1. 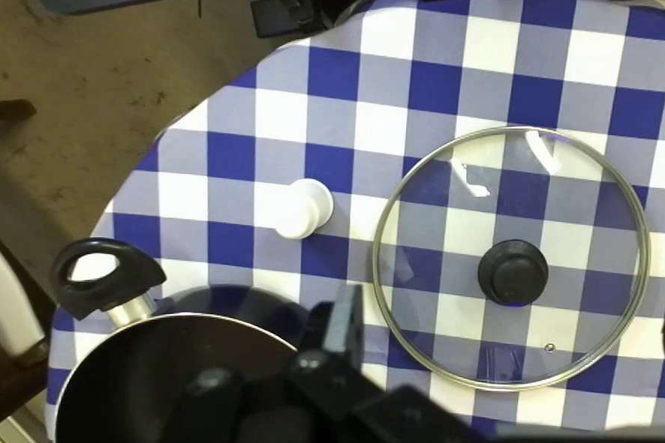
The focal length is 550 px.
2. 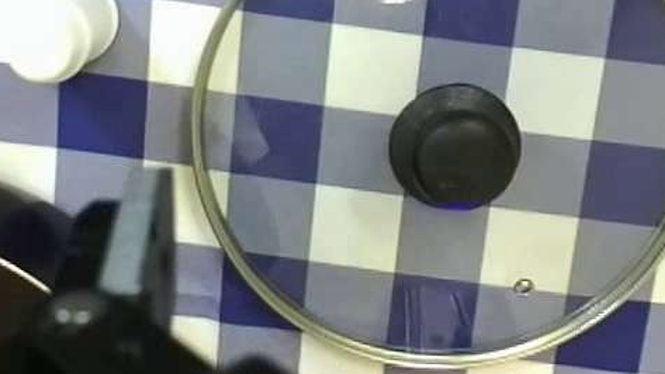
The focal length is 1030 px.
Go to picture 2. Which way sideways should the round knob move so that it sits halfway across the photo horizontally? Left.
